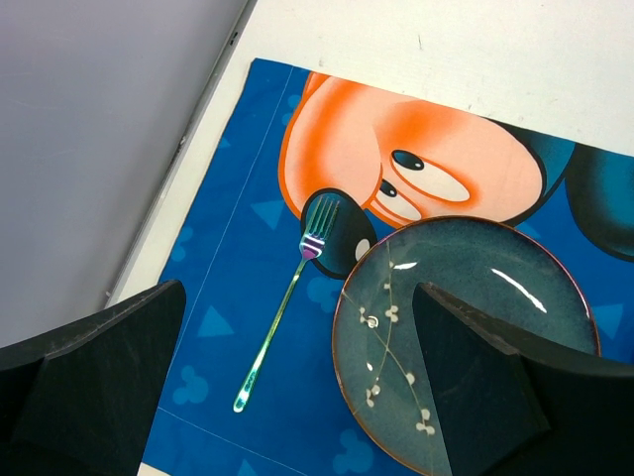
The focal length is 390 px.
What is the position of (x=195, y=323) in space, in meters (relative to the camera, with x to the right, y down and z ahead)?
(-0.111, 0.075, 0.364)

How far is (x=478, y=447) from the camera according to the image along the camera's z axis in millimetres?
91

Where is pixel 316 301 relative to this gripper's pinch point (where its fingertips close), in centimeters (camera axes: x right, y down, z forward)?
(0.9, 3.6, 20.7)

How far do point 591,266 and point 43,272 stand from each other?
0.485 metres

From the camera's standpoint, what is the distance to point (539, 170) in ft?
1.196

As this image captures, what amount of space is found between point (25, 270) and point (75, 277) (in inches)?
2.35

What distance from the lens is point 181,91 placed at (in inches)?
17.05

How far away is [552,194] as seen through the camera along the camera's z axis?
358mm

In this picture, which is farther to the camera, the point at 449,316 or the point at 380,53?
the point at 380,53

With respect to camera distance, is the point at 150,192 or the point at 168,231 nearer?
the point at 168,231

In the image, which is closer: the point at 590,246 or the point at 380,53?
the point at 590,246

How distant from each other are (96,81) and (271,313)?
0.251 meters

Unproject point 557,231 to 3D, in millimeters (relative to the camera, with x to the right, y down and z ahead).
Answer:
(223, -12, 350)

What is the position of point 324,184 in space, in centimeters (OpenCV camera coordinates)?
(1.1, -5.8, 38.1)

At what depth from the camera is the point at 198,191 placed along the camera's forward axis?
1.291 feet

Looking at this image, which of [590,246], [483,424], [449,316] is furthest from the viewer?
[590,246]

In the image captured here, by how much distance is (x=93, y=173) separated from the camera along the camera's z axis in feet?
1.164

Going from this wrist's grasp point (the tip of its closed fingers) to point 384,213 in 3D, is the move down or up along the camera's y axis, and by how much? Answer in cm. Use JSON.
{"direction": "up", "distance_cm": 4.6}

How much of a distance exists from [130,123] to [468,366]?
386 millimetres

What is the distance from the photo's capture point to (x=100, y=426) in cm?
9.2

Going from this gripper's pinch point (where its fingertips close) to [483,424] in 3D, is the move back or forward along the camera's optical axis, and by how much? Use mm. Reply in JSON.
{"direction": "back", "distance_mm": 61}

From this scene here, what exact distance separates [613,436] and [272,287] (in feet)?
1.049

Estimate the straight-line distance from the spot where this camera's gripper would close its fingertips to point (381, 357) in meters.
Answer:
0.211

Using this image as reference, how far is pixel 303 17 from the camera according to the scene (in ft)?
1.415

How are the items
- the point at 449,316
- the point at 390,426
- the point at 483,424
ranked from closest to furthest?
1. the point at 483,424
2. the point at 449,316
3. the point at 390,426

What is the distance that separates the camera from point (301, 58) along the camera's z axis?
0.419 m

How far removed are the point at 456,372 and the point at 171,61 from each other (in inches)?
16.55
